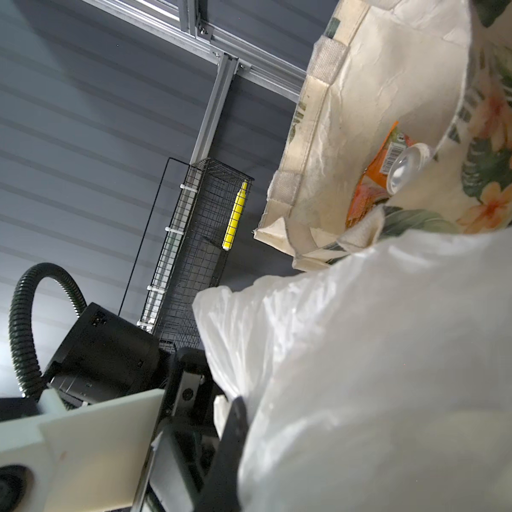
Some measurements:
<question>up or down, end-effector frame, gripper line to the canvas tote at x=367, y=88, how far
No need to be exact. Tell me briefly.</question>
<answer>Looks like 94 millimetres up.</answer>
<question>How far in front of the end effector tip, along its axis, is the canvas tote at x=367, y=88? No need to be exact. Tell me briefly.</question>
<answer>Around 327 millimetres to go.</answer>
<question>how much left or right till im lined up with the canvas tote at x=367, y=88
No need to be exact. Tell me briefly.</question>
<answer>From here, 144 millimetres to the right.</answer>
